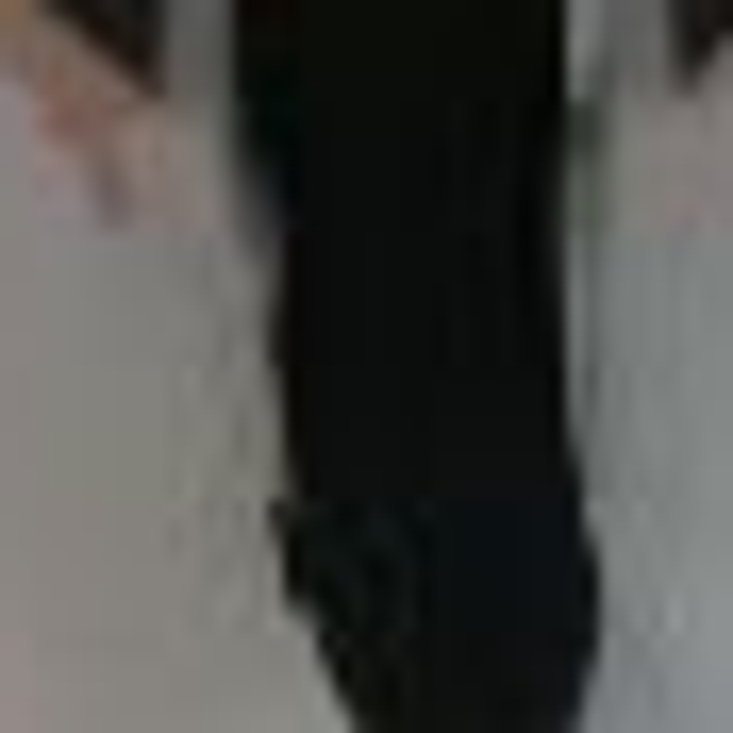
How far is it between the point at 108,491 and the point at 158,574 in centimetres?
2.2

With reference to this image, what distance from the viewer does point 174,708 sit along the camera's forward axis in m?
0.38

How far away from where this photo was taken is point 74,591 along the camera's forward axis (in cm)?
36.9

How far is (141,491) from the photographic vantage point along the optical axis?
356 millimetres

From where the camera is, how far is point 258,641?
1.227 ft

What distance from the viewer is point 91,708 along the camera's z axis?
384 mm

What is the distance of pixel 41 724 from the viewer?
0.39m

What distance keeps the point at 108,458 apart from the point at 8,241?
0.161ft

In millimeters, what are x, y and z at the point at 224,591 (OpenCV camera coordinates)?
(-29, 47, 368)

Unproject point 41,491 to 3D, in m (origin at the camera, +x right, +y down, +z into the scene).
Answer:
(-0.065, 0.025, 0.357)

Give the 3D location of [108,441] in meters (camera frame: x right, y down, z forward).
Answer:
(-0.051, 0.015, 0.351)

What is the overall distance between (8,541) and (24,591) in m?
0.01

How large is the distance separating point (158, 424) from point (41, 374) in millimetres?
24

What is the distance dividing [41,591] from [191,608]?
0.101 feet

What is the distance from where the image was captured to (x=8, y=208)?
1.078 ft

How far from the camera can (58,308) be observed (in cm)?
33.8

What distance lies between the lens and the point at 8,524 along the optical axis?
0.36 m
